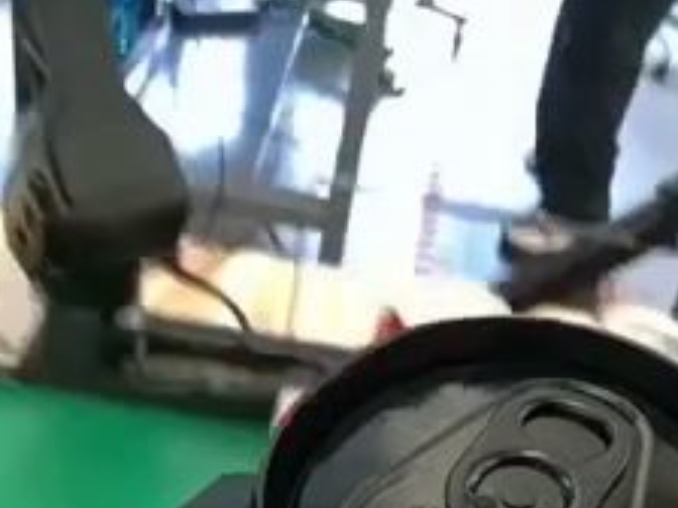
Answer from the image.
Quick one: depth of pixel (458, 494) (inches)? It's 4.0 in away.
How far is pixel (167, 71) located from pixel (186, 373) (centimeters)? I'd say 234.2 cm.
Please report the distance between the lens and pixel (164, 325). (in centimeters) The depth is 62.9 cm.
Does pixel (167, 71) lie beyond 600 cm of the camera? no
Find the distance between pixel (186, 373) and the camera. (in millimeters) I'd estimate 607 mm.
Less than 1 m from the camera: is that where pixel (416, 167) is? no
